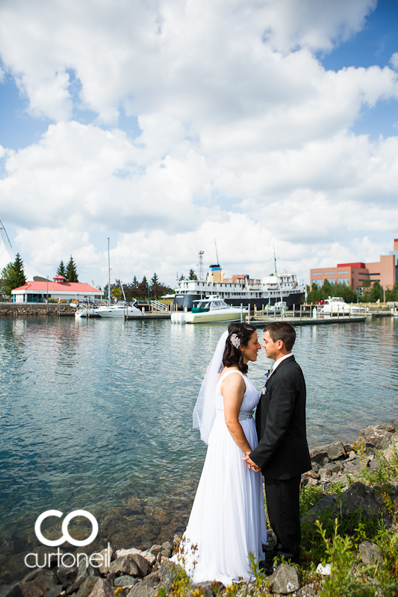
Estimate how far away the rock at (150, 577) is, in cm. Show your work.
Endpoints: (141, 584), (159, 576)
Physical size ≈ 19.2 cm
Size in pixels = √((159 - 141)² + (584 - 576)²) = 20 px
Focal length ≈ 350 px
Distance = focal length × physical size / size in pixels = 350 × 19.2 / 20 = 336.0 cm
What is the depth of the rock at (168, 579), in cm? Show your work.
Endpoints: (167, 561), (167, 594)
Physical size ≈ 31.8 cm
Size in pixels = 594 - 561 = 33 px
Distance = focal length × physical size / size in pixels = 350 × 31.8 / 33 = 337.3 cm
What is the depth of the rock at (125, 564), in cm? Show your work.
Endpoints: (108, 568), (138, 568)
Physical size ≈ 31.8 cm
Size in pixels = 138 - 108 = 30 px
Distance = focal length × physical size / size in pixels = 350 × 31.8 / 30 = 371.0 cm
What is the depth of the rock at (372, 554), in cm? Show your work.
Endpoints: (367, 540), (367, 564)
Physical size ≈ 19.9 cm
Size in pixels = 564 - 540 = 24 px
Distance = focal length × physical size / size in pixels = 350 × 19.9 / 24 = 290.2 cm
